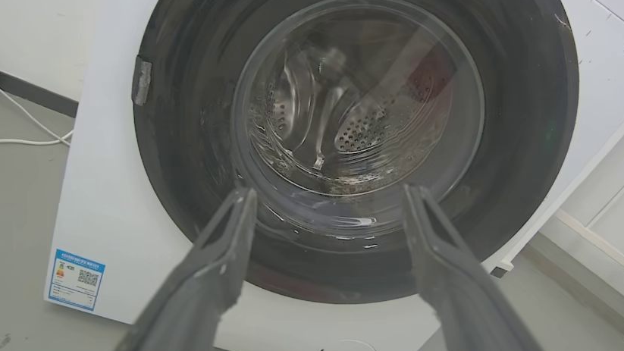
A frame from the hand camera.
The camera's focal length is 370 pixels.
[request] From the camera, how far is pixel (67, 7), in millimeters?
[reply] 918 mm
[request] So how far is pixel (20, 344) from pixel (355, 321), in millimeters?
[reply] 499 mm
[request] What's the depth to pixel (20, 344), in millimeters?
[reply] 552 mm
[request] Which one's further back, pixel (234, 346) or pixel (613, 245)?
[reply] pixel (613, 245)
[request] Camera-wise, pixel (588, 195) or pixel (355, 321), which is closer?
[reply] pixel (355, 321)
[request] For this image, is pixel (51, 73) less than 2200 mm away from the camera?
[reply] yes
